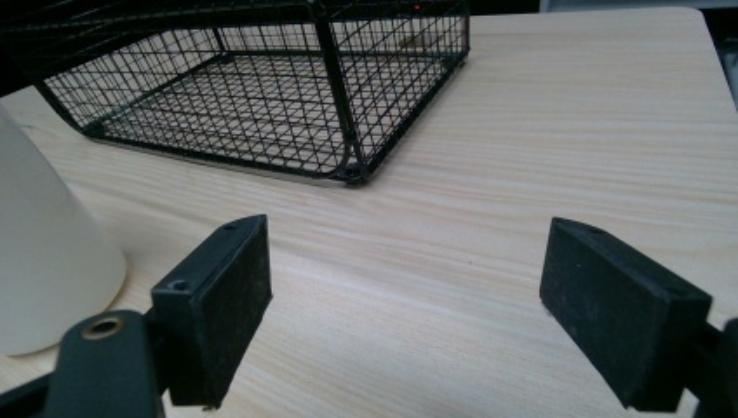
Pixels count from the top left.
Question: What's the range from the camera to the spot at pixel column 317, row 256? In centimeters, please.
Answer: approx. 19.1cm

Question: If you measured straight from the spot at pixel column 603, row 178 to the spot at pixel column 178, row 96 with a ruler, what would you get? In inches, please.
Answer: approx. 15.6in

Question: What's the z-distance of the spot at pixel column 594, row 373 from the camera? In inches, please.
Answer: approx. 5.0in

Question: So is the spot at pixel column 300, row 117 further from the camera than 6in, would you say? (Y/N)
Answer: Y

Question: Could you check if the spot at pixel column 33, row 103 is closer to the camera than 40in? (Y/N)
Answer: Y

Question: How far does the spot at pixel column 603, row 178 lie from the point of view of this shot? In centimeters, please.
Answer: approx. 20.0cm

